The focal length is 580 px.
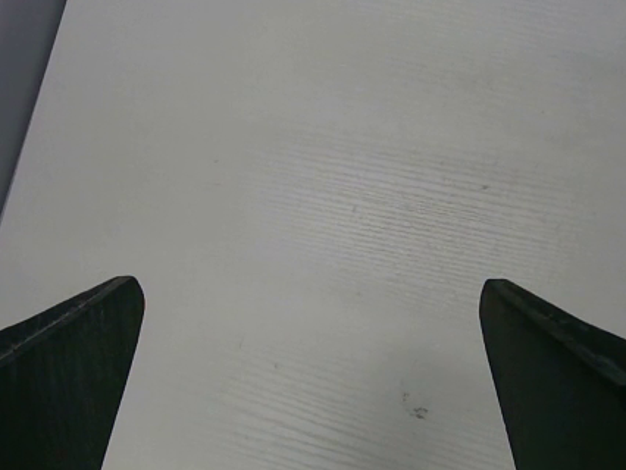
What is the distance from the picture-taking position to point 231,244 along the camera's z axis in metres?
0.347

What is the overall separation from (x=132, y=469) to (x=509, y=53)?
329 millimetres

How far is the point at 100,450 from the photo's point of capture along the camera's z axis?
0.126 meters

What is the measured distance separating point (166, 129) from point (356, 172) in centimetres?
12.4

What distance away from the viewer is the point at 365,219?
1.094ft

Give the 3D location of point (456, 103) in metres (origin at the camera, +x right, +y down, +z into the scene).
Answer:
(0.084, -0.077, 0.332)

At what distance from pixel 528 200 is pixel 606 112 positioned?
6.7 centimetres

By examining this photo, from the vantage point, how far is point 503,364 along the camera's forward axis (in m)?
0.132

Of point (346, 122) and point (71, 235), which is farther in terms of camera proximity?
point (71, 235)

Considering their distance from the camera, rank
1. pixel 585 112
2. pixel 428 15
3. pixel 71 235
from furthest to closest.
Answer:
1. pixel 71 235
2. pixel 428 15
3. pixel 585 112

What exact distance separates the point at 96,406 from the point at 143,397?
23.7 centimetres

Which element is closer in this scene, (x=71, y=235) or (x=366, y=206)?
(x=366, y=206)

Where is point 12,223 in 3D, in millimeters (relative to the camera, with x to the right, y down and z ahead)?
(-196, -7, 378)

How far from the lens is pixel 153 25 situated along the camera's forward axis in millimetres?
375

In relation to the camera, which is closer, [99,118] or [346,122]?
[346,122]

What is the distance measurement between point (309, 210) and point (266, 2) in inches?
5.43

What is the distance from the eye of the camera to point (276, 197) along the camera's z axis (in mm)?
345

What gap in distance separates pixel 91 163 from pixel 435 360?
0.246m

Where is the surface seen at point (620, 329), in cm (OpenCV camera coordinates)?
(16.4, 5.1, 30.0)

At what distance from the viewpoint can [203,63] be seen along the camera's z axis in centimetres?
36.5

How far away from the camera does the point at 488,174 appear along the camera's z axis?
1.060 feet

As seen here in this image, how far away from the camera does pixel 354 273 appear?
0.331 m

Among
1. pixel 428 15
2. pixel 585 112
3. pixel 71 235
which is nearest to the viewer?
pixel 585 112
